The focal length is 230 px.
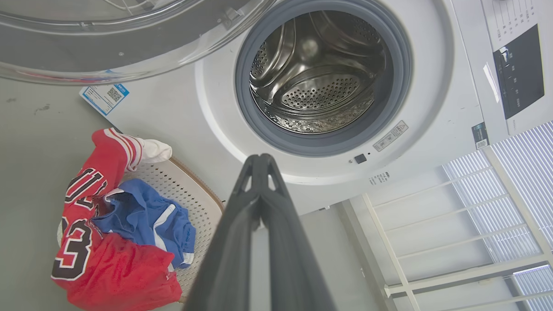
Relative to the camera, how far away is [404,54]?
1.316ft

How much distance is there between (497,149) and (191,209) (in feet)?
6.536

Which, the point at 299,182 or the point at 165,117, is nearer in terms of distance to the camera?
the point at 165,117

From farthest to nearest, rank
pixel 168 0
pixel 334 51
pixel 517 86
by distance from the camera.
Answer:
1. pixel 334 51
2. pixel 517 86
3. pixel 168 0

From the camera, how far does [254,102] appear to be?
1.652ft

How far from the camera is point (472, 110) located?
443 mm

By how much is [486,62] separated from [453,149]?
18.7 cm

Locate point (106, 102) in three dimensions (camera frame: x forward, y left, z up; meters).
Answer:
(0.499, 0.395, 0.122)

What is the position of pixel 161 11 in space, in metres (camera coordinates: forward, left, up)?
(0.247, 0.133, 0.168)

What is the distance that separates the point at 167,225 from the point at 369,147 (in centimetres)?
49.9

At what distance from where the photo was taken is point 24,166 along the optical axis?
1.265ft

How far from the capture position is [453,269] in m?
1.641

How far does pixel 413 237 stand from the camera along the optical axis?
180.6cm

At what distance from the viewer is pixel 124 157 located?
391 mm

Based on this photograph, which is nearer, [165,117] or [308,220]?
[165,117]

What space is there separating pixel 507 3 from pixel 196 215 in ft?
2.481

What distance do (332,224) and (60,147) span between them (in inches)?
60.07

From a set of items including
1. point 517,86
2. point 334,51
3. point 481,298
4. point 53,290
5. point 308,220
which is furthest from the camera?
point 481,298

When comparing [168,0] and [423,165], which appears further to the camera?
[423,165]

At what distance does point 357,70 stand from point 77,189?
2.673ft

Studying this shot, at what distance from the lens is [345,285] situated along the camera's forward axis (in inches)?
53.81

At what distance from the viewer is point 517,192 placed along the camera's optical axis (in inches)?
59.05

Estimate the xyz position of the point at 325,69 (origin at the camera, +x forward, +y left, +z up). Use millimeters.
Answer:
(795, -175, 308)
